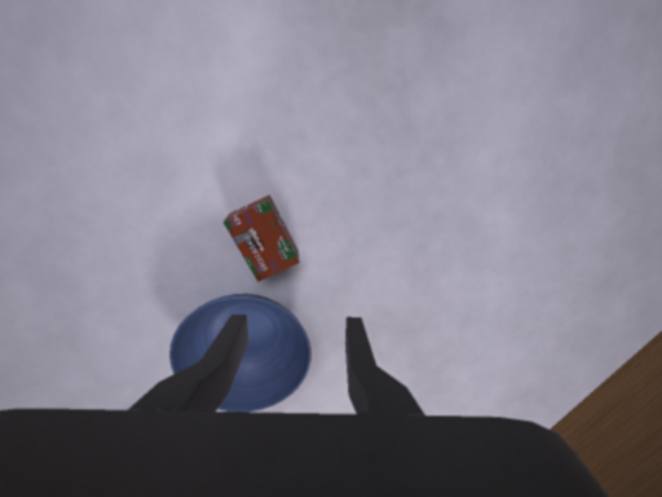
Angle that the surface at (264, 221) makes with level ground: 0 deg
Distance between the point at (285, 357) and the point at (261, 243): 18 cm
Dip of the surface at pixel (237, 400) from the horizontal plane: 70 deg
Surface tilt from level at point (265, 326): 1 deg
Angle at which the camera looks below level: 69 deg
